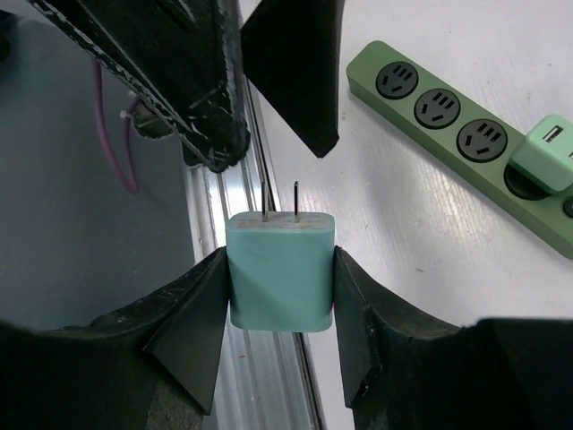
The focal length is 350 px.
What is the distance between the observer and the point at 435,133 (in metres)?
0.289

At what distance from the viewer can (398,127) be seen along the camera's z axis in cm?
32.8

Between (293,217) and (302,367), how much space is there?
21.8 centimetres

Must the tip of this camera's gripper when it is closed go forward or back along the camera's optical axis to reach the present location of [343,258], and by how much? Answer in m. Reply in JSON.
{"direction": "back", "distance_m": 0.020}

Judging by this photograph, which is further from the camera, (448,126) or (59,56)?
(59,56)

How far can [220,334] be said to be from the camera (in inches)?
4.91

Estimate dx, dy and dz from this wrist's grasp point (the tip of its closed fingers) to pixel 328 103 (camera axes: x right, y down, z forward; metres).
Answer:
(0.022, -0.071, 0.018)

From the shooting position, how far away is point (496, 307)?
0.273 meters

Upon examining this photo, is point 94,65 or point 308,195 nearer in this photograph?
point 308,195

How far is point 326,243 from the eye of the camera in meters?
0.129

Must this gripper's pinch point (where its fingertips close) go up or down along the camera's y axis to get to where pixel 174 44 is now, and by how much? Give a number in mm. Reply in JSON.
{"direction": "up", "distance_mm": 62}

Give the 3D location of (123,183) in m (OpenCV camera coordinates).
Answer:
(-0.203, -0.035, 0.416)

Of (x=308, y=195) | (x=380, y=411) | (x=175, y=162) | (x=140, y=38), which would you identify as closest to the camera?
(x=380, y=411)

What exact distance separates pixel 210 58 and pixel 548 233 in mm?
273

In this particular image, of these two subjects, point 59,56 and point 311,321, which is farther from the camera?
point 59,56

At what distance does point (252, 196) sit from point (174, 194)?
0.318 feet

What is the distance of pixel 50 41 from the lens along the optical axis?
20.80 inches

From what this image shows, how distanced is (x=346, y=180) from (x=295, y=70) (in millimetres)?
178

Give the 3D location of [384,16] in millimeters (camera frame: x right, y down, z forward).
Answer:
(94, -203, 361)

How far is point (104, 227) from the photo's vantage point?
41.6 centimetres

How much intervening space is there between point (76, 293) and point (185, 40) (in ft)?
1.367

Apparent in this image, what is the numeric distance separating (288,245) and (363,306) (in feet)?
0.159

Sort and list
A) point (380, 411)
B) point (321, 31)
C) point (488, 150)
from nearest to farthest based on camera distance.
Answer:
1. point (380, 411)
2. point (321, 31)
3. point (488, 150)

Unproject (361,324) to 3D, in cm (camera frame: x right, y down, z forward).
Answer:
(1.6, 2.6, 8.1)

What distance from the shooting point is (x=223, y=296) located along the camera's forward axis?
129 mm

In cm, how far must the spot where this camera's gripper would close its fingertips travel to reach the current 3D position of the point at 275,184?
21.6

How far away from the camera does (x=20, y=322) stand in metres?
0.428
